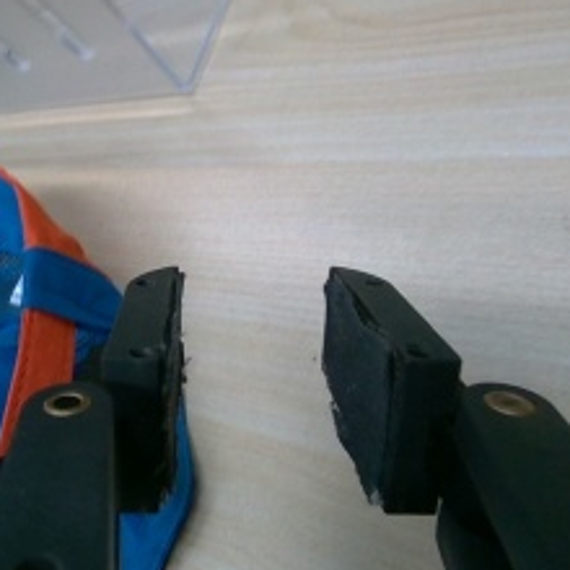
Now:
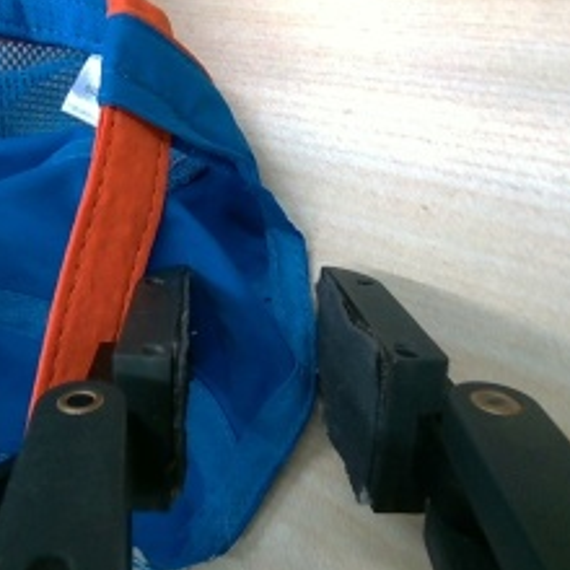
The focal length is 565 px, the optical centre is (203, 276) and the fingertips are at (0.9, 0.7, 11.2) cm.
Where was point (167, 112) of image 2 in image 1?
[71, 307]
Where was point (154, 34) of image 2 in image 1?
[58, 258]
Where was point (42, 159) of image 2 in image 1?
out of view
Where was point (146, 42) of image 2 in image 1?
[53, 264]
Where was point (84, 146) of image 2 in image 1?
[14, 333]
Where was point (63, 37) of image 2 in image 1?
[9, 248]
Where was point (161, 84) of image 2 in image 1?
[66, 289]
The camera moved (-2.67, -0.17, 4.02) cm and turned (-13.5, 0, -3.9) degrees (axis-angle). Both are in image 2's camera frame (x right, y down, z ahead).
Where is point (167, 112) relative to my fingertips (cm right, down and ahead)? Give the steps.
Same point in image 1: (71, 307)
Lens distortion: small
With the camera's turn undone = (71, 307) rotated by (13.5, 0, 3.9) degrees = (72, 164)
Parallax in x = 72 − 167 = -95 px
Pixels from centre = 72 − 203 = -131 px
Depth = (focal length × move right − pixels from centre × move ahead) ÷ parallax = (565 × (-2.67) − (-131) × 4.02) ÷ (-95) = (-1508.55 − (-526.62)) ÷ (-95) = -981.93 ÷ (-95) = 10.3 cm
Right of the camera = (x − centre x) × depth ÷ focal length = (167 − 203) × 10.3 ÷ 565 = -0.7 cm
Down from the camera = (y − centre y) × depth ÷ focal length = (112 − 276) × 10.3 ÷ 565 = -3.0 cm
From the fingertips = (right, down, depth) − fingertips = (-0.7, -3.0, 10.3) − (0.9, 0.7, 11.2) = (-1.6, -3.7, -0.9) cm
If I closed now, would that point be between the fingertips? no
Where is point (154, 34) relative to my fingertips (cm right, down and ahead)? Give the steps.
Same point in image 1: (58, 258)
Lens distortion: small
With the camera's turn undone = (58, 258) rotated by (13.5, 0, 3.9) degrees = (59, 111)
Parallax in x = 59 − 154 = -95 px
Pixels from centre = 59 − 203 = -144 px
Depth = (focal length × move right − pixels from centre × move ahead) ÷ parallax = (565 × (-2.67) − (-144) × 4.02) ÷ (-95) = (-1508.55 − (-578.88)) ÷ (-95) = -929.67 ÷ (-95) = 9.8 cm
Right of the camera = (x − centre x) × depth ÷ focal length = (154 − 203) × 9.8 ÷ 565 = -0.8 cm
Down from the camera = (y − centre y) × depth ÷ focal length = (34 − 276) × 9.8 ÷ 565 = -4.2 cm
From the fingertips = (right, down, depth) − fingertips = (-0.8, -4.2, 9.8) − (0.9, 0.7, 11.2) = (-1.7, -4.9, -1.4) cm
If I closed now, would that point be between the fingertips? no
